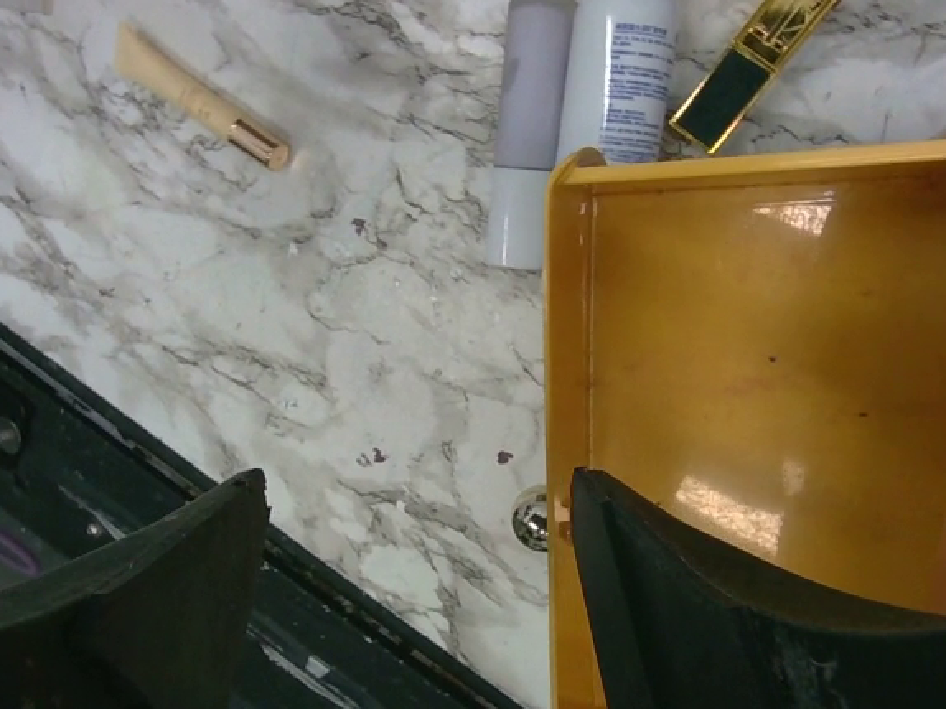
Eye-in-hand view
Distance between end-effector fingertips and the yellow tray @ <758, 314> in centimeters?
13.3 centimetres.
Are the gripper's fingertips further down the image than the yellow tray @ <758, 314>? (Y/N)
Y.
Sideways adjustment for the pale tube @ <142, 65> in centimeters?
Left by 17.0 centimetres.
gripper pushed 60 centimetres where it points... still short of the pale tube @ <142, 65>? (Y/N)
N.
